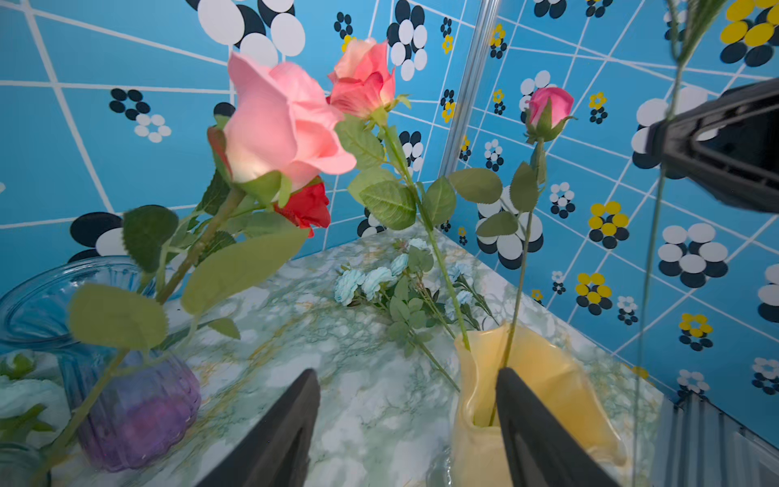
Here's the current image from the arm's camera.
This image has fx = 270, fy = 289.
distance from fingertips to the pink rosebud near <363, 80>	21.4 cm
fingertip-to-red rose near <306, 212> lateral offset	left: 9.5 cm
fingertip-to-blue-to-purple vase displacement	left: 29.0 cm, down: 22.4 cm and forward: 11.7 cm
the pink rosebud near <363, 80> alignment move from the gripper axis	left: 3.2 cm and up: 8.9 cm
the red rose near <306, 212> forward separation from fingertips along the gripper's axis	18.6 cm
